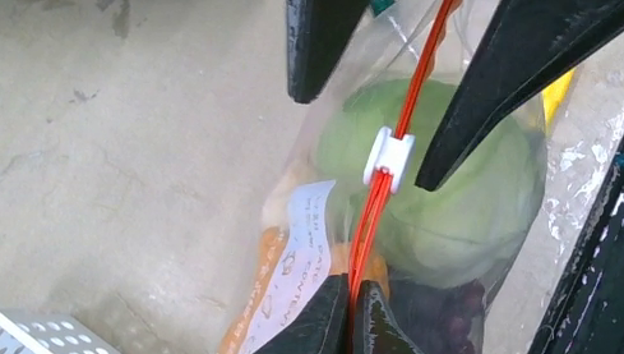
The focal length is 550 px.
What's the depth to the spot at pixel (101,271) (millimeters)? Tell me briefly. Somewhere near 405 mm.
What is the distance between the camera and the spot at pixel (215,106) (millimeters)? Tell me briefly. 417 mm, roughly.
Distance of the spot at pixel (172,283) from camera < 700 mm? yes
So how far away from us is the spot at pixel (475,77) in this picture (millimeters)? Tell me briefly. 119 mm from the camera.
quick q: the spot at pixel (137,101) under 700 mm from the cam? yes
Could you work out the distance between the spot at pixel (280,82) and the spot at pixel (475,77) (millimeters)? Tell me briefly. 304 mm
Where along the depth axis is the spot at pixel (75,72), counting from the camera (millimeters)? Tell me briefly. It's roughly 438 mm from the lens.
